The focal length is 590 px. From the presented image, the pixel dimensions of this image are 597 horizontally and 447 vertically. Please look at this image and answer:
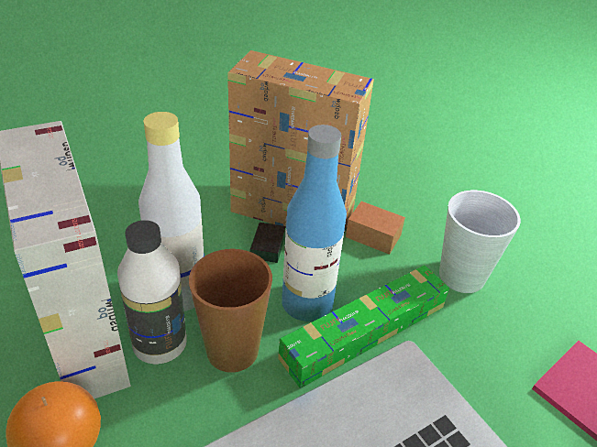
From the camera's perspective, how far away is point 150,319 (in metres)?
0.57

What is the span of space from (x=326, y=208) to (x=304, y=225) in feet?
0.09

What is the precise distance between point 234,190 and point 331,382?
290mm

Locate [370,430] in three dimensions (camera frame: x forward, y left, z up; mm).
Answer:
(561, -68, -195)

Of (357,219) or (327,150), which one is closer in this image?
(327,150)

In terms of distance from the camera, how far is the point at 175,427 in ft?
1.86

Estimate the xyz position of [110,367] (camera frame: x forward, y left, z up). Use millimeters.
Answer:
(564, 176, -135)

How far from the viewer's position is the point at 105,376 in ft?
1.86

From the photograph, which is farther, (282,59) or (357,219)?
(357,219)

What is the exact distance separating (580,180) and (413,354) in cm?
46.0

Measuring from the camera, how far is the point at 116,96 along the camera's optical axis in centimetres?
99.8

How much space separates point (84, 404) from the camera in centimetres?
51.6

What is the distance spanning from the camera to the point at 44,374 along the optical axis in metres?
0.60

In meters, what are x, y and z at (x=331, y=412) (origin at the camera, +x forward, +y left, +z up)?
(0.573, -0.032, -0.182)

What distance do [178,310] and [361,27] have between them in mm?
884

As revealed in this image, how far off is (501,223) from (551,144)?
355mm

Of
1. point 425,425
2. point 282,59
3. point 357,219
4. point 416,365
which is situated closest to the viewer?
point 425,425

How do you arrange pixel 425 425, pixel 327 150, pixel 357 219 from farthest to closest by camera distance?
pixel 357 219 > pixel 425 425 > pixel 327 150

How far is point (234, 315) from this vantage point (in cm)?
53.7

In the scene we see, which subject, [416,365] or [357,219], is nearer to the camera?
[416,365]

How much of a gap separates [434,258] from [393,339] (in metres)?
0.14

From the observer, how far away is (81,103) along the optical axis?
0.97 m

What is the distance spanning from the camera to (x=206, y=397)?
1.942 feet
